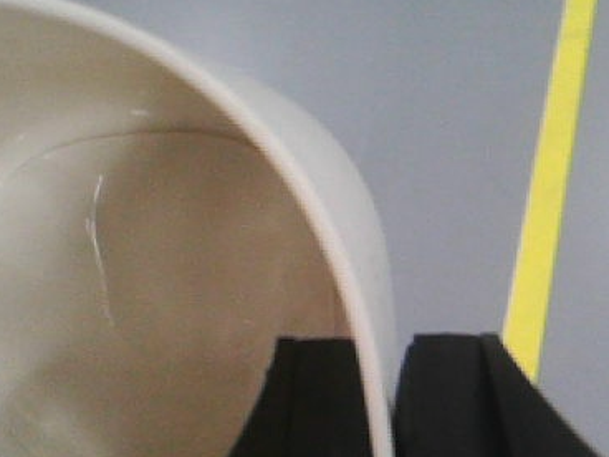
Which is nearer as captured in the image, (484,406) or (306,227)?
(484,406)

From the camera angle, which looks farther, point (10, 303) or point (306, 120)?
point (10, 303)

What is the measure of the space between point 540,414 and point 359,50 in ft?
4.607

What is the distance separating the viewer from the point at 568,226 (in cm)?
117.6

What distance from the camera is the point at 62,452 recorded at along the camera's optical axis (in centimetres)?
22.5

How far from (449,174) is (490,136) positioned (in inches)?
3.67

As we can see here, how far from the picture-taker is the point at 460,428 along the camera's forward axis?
9.8 centimetres

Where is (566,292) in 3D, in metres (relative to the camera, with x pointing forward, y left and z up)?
(1.155, -0.375, -0.092)

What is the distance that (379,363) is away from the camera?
0.106 metres

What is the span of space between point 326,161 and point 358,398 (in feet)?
0.148

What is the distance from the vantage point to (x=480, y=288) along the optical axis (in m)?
1.154

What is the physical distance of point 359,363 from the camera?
10.6cm

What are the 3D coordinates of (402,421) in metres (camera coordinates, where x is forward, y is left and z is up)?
(0.099, -0.012, -0.023)

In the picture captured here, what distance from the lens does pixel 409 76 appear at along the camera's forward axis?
4.656 feet

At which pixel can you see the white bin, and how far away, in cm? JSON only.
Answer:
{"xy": [108, 282], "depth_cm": 22.2}

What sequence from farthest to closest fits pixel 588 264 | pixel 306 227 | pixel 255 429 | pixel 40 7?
pixel 588 264, pixel 306 227, pixel 40 7, pixel 255 429

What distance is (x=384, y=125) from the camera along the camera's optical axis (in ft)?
4.437

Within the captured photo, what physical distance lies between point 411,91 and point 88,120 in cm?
126.4
